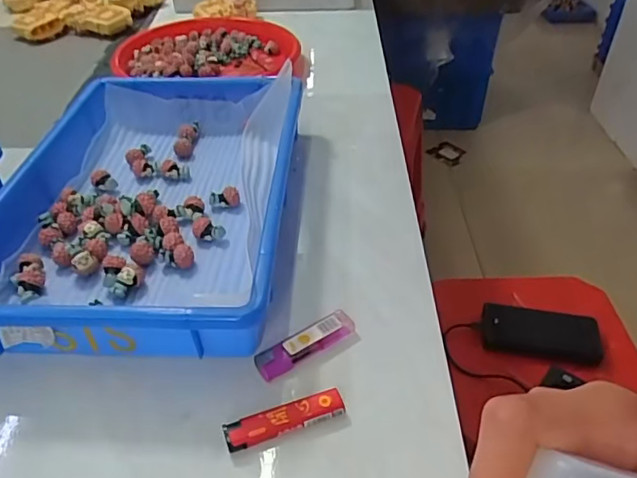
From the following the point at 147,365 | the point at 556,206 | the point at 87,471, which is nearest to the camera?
the point at 87,471

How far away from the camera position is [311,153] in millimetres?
623

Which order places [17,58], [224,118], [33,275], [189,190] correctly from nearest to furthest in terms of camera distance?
[33,275], [189,190], [224,118], [17,58]

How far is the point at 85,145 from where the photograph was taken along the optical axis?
596 millimetres

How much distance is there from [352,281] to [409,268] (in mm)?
56

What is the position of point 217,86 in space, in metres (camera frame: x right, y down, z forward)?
(-0.117, -0.176, 0.633)

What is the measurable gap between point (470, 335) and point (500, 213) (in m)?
1.195

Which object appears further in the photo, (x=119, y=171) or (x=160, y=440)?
(x=119, y=171)

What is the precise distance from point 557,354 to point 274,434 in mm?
544

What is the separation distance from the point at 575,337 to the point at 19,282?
69.7 centimetres

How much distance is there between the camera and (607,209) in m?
1.880

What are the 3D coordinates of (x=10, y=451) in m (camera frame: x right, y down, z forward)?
(-0.197, 0.136, 0.349)

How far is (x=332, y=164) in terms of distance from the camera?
608 mm

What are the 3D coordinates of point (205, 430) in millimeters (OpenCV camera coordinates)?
(-74, 126, 360)

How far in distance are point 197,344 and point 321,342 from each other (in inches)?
3.51

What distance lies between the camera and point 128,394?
15.11 inches

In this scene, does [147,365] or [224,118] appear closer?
[147,365]

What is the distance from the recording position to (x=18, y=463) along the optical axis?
0.343 metres

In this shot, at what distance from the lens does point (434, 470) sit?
33.4 centimetres

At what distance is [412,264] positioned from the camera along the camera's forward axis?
49.2cm

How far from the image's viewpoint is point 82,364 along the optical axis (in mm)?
400

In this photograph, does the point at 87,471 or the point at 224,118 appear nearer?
the point at 87,471

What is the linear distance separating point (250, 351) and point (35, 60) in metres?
0.796
